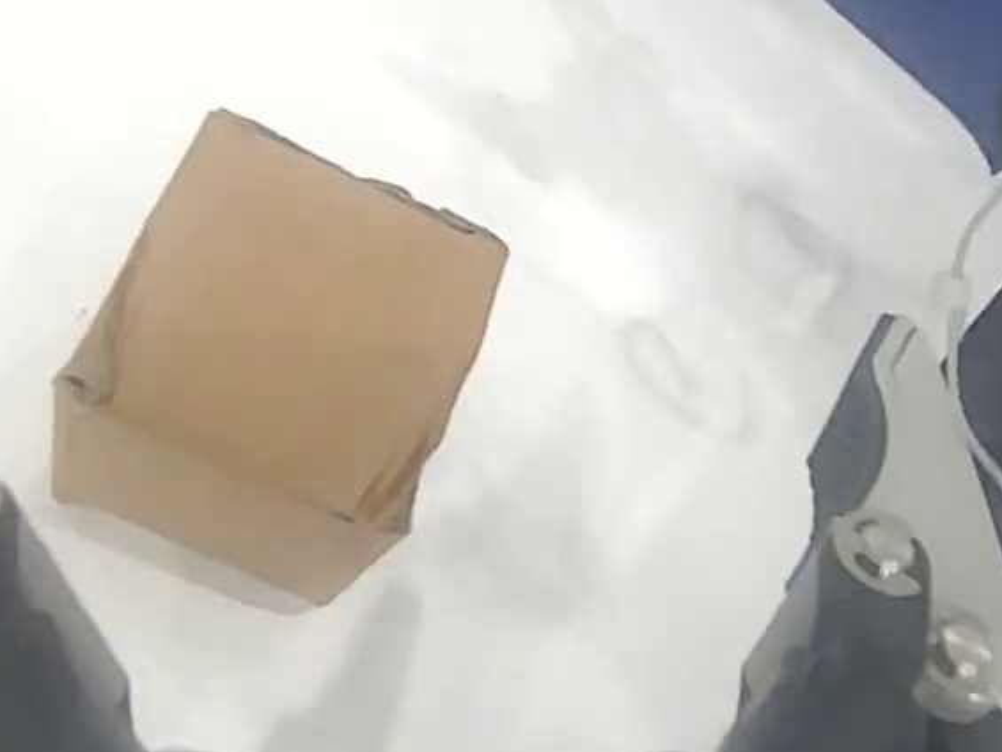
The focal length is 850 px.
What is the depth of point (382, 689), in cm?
23.1
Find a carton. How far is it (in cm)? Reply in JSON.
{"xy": [281, 359], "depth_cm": 17.8}
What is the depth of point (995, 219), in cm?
44.6
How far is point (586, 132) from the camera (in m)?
0.371
